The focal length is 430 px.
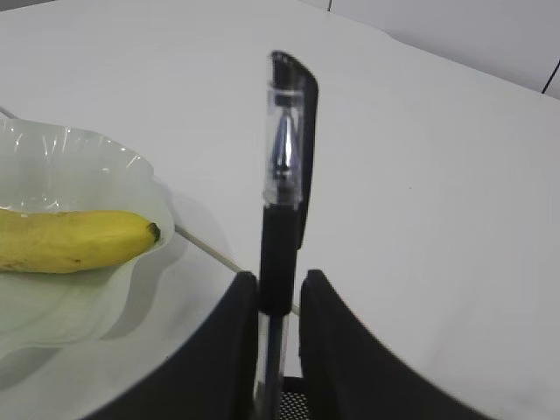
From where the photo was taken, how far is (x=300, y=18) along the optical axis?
2.554ft

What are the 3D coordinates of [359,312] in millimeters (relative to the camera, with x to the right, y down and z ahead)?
(56, 86, 310)

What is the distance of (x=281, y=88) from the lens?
3.73 inches

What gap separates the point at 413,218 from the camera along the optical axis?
0.395 meters

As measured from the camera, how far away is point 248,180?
0.409 m

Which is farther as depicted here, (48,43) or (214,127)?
(48,43)

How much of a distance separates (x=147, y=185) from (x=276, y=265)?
22.3 cm

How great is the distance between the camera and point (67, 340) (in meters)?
0.242

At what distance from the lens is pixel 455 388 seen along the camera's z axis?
0.274 metres

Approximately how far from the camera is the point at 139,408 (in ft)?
0.199

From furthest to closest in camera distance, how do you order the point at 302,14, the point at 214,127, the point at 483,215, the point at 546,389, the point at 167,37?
the point at 302,14 → the point at 167,37 → the point at 214,127 → the point at 483,215 → the point at 546,389

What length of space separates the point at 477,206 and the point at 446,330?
0.522 ft

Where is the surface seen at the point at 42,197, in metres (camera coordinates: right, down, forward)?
(-0.187, 0.003, 0.340)

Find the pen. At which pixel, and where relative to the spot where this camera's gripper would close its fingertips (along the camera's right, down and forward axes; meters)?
[284, 157], offset (0.002, -0.034, -0.022)

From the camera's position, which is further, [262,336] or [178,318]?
[178,318]

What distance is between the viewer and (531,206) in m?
0.430

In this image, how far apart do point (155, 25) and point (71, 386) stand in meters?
0.569

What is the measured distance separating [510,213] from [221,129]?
305mm
